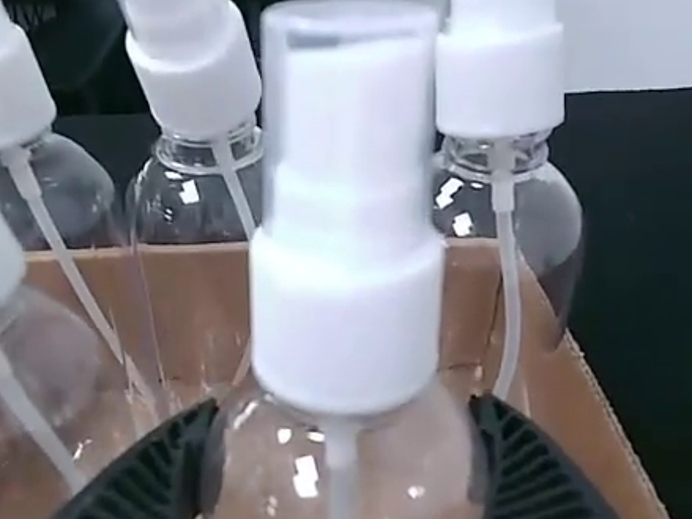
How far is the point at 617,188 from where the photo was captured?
0.303m

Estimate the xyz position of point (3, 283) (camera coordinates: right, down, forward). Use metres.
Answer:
(-0.046, 0.003, 0.095)

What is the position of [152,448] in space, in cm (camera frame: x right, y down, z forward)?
(-3.0, 2.9, 10.7)

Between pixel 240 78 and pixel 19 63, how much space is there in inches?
1.60

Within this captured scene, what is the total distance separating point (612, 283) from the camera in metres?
0.261

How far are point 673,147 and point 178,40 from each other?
26.0cm

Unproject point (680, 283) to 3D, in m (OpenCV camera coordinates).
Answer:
(0.119, 0.009, 0.260)

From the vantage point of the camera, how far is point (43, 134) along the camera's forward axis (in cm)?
14.3

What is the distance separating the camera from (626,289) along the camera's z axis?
10.20 inches

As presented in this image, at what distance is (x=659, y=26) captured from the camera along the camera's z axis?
82.4 cm

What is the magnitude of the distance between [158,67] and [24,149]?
31 millimetres

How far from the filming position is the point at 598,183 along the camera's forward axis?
0.305 metres

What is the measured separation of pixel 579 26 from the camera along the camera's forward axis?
3.133ft

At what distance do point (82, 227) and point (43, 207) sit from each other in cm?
1.1

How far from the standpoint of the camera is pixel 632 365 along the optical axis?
23.3 cm

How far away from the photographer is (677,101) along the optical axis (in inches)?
13.88

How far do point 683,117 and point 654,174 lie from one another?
5.0cm
